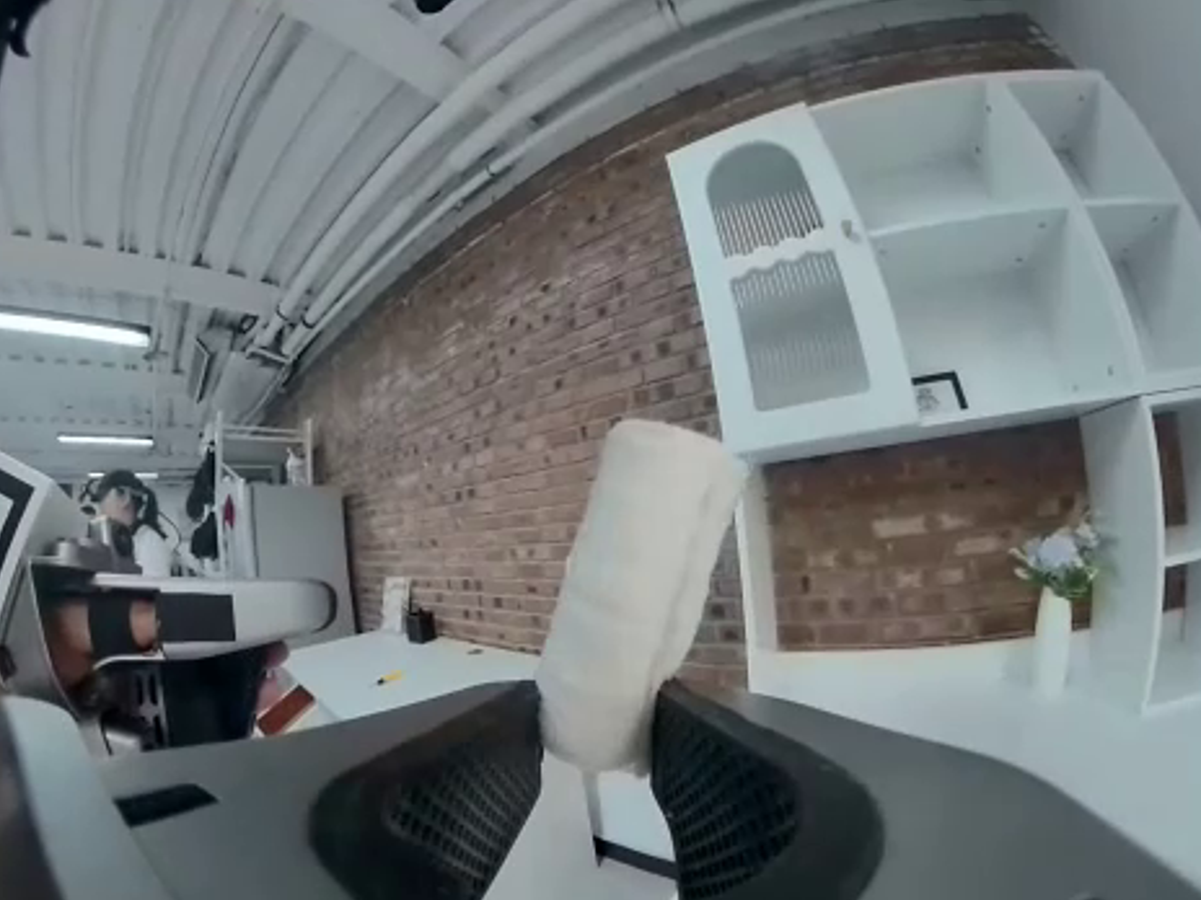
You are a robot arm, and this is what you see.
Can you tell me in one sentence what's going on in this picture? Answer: A gripper with black textured fingers holds up a rolled, off-white piece of soft-looking material in a room with a brick wall, white shelving and white work surfaces.
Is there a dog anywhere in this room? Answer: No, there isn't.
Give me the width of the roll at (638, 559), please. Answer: Probably around 4.0 cm.
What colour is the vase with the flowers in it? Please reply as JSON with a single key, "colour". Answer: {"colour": "white"}
